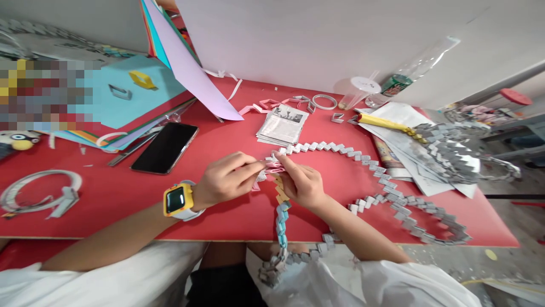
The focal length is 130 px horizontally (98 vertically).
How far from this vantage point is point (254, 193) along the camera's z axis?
28.2 cm

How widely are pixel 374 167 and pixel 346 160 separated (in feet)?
0.21

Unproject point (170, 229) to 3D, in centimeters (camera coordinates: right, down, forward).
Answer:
(-18.2, 17.3, 23.2)

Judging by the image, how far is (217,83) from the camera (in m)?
0.44

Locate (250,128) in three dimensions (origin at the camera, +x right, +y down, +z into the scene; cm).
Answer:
(-6.9, -9.6, 36.8)

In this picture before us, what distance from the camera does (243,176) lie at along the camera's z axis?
162mm

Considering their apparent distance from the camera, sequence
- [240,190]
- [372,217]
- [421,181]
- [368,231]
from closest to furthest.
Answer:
[240,190] → [368,231] → [372,217] → [421,181]

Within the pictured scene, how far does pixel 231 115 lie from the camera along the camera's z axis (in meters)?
0.36

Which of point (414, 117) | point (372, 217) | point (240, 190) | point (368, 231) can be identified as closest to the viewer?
point (240, 190)

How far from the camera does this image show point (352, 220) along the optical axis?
0.748 ft

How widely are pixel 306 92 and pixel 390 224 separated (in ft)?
1.85

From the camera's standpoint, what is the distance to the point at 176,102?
1.185ft

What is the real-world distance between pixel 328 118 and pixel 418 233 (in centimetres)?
41.4

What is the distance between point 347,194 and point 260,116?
1.175 ft

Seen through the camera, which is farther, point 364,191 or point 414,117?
point 414,117

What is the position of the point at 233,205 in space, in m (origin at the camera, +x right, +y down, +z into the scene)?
(-0.082, 0.134, 0.263)

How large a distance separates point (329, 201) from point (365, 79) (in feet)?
1.50

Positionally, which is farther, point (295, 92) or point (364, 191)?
point (295, 92)

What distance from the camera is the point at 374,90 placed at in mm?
377

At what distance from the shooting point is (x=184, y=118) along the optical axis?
0.34 m

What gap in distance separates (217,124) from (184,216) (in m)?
0.28

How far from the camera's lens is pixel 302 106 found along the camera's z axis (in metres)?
0.44
